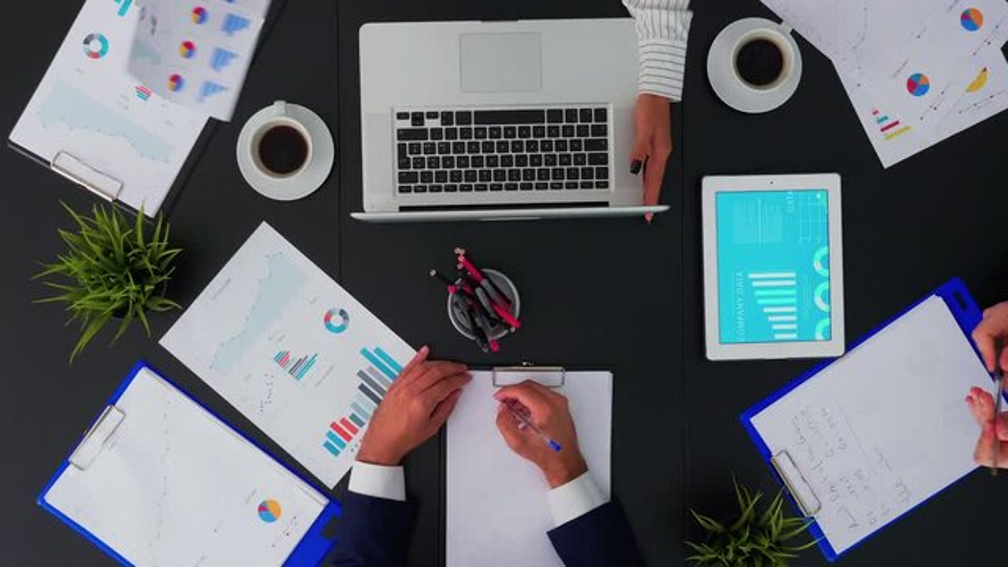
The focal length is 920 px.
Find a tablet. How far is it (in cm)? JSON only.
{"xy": [772, 266], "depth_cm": 120.1}
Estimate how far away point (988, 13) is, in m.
1.207
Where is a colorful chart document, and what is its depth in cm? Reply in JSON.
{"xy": [290, 353], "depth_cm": 121.0}
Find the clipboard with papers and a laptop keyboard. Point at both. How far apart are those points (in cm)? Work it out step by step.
Clipboard with papers: pixel (876, 421), depth ≈ 121.7 cm
Laptop keyboard: pixel (503, 150), depth ≈ 117.1 cm
Offset in the image plane ≈ 60.5 cm
Depth offset = 121.7 − 117.1 = 4.6 cm
Distance = √(offset in the image plane² + depth offset²) = √(60.5² + 4.6²) = 60.7 cm
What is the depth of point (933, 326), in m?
1.220
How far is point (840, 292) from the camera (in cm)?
120.8
